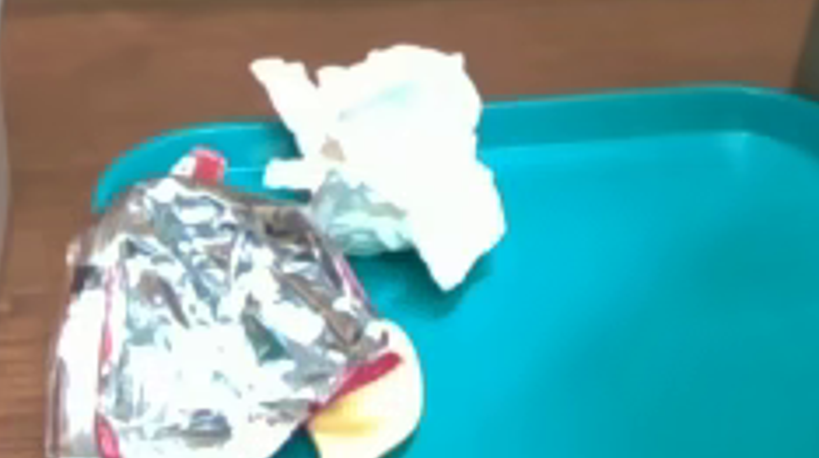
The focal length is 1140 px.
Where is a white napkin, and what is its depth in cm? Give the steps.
Location: (383, 120)
Edge pixels: (271, 185), (476, 159)
Apparent size = √((476 - 271)² + (185 - 159)²) = 207 px
Real size ≈ 7.3 cm
Distance = focal length × real size / apparent size = 1140 × 7.3 / 207 = 40.2 cm
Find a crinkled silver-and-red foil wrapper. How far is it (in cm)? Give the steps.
Location: (218, 326)
Edge pixels: (50, 432), (320, 232)
Apparent size = √((320 - 50)² + (432 - 232)²) = 336 px
Real size ≈ 9.3 cm
Distance = focal length × real size / apparent size = 1140 × 9.3 / 336 = 31.6 cm
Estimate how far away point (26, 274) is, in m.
0.41
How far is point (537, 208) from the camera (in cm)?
43.1
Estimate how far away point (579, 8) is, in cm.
59.9
